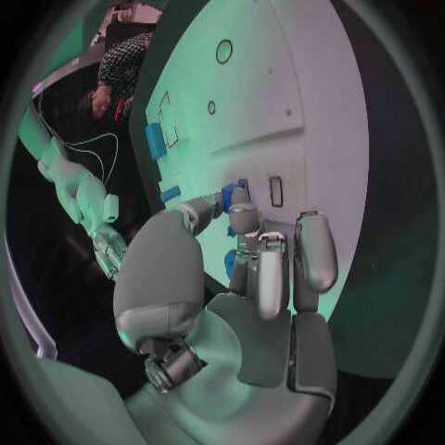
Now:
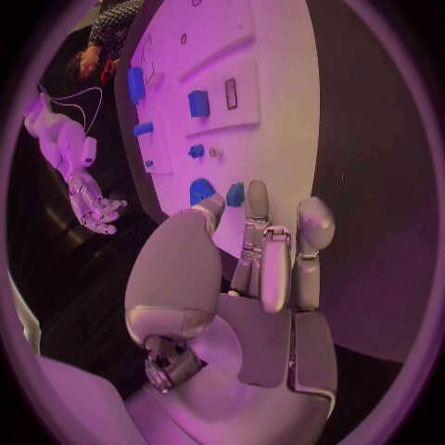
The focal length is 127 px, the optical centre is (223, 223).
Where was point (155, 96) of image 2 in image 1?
[179, 159]
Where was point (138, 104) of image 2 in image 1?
[159, 160]
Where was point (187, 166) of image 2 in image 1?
[221, 236]
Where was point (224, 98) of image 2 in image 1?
[268, 194]
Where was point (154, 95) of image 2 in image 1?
[177, 157]
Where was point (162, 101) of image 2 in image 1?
[189, 168]
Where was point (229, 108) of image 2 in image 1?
[273, 204]
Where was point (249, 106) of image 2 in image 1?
[296, 208]
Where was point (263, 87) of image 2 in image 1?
[311, 190]
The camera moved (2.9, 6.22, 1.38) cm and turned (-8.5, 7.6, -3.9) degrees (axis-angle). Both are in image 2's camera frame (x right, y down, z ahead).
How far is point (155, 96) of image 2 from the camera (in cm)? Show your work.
Match in image 1: (179, 159)
Lens distortion: too large to triangulate
Estimated depth ≈ 17.6 cm
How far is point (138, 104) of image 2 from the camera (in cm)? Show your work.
Match in image 1: (159, 160)
Lens distortion: too large to triangulate
Estimated depth ≈ 22.9 cm
